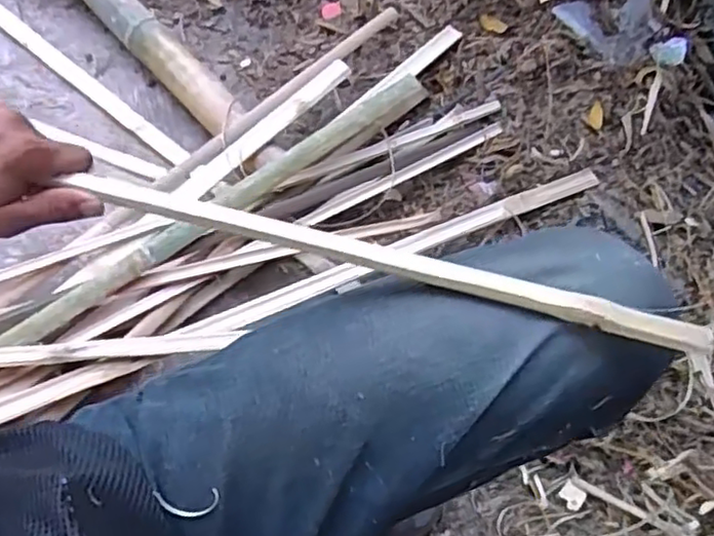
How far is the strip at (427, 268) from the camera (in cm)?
40.2
